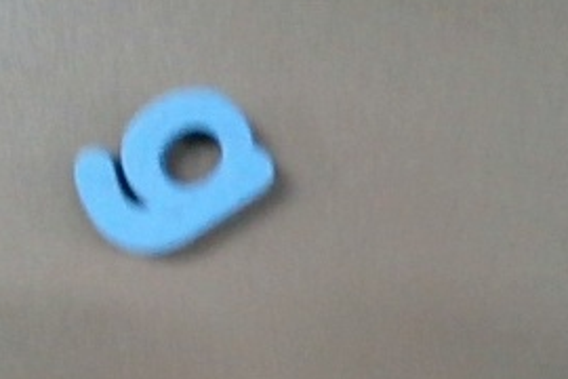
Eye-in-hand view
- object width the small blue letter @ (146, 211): 0.03 meters
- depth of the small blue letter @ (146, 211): 0.15 meters
